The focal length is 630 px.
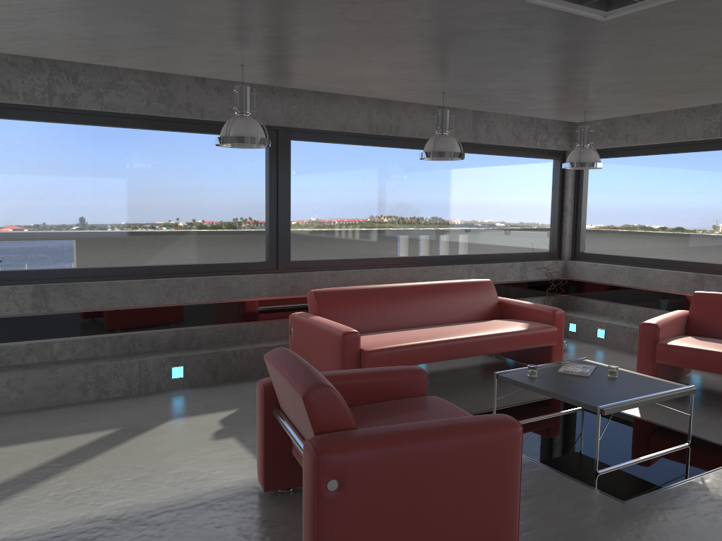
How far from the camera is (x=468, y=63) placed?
168 inches

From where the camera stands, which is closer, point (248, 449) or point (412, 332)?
point (248, 449)

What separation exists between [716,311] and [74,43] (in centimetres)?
580

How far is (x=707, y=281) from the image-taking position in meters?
6.92

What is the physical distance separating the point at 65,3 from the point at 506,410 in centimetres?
420

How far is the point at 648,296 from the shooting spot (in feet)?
24.8

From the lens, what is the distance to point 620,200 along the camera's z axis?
26.4 feet

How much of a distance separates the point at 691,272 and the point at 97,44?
6528 millimetres

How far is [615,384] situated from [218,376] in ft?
11.3

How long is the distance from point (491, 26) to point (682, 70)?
1.84 metres

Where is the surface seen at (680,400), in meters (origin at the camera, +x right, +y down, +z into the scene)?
(2.81, 1.15, 5.51)

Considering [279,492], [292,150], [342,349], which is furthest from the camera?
[292,150]

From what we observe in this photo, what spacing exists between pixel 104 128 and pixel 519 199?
5.15 m

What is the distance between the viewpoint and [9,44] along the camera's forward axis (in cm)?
391

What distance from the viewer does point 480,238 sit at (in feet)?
26.1

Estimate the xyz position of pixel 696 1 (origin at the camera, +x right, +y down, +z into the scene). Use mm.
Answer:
(1573, -1265, 2934)

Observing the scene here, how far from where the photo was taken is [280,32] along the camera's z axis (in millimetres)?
3552

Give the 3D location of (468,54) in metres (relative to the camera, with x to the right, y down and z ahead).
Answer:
(0.69, -1.39, 4.01)

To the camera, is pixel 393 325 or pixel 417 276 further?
pixel 417 276

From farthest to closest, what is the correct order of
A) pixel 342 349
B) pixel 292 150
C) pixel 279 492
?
1. pixel 292 150
2. pixel 342 349
3. pixel 279 492

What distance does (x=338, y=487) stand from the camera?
2.61 m

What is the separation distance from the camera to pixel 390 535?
2706mm
